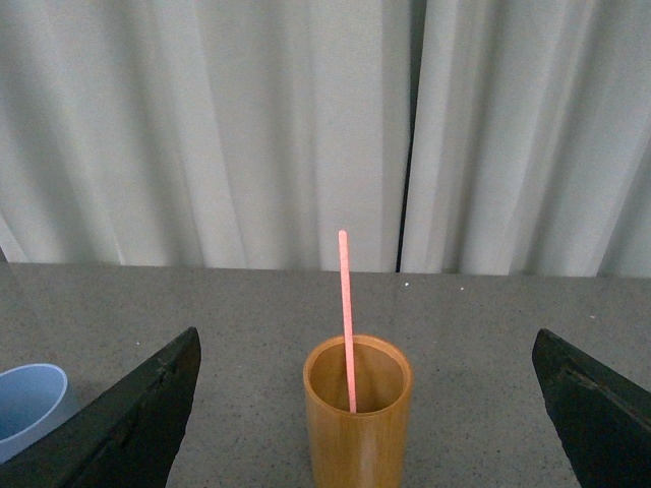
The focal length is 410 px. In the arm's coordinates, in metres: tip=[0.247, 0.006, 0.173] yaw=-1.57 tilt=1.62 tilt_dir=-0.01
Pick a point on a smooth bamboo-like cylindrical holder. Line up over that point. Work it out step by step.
Smooth bamboo-like cylindrical holder: at (357, 437)
Going straight down, the gripper lands: below the picture
Gap right in the picture ~ 0.008 m
Gap up in the picture ~ 0.107 m
Picture right, in the arm's axes = (cos(yaw), sin(yaw)) = (cos(-1.57), sin(-1.57)) = (0.001, -1.000)
Picture up, in the arm's axes = (-sin(yaw), cos(yaw)) = (1.000, 0.001)
Move = gap right * picture right + gap up * picture up = 0.008 * (0.001, -1.000) + 0.107 * (1.000, 0.001) = (0.107, -0.008) m
Goal = tip + move = (0.247, 0.006) + (0.107, -0.008) = (0.354, -0.002) m
Length of the move = sqrt(0.107**2 + (-0.008)**2) = 0.107 m
Already lined up (within 0.02 m)? 0.107 >= 0.02, so no
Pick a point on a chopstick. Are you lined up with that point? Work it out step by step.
Chopstick: at (347, 305)
Going straight down, the gripper lands: below the picture
Gap right in the picture ~ 0.005 m
Gap up in the picture ~ 0.181 m
Picture right, in the arm's axes = (cos(yaw), sin(yaw)) = (cos(-1.57), sin(-1.57)) = (0.001, -1.000)
Picture up, in the arm's axes = (-sin(yaw), cos(yaw)) = (1.000, 0.001)
Move = gap right * picture right + gap up * picture up = 0.005 * (0.001, -1.000) + 0.181 * (1.000, 0.001) = (0.181, -0.005) m
Goal = tip + move = (0.247, 0.006) + (0.181, -0.005) = (0.428, 0.001) m
Length of the move = sqrt(0.181**2 + (-0.005)**2) = 0.181 m
Lined up (within 0.02 m)? 0.181 >= 0.02, so no
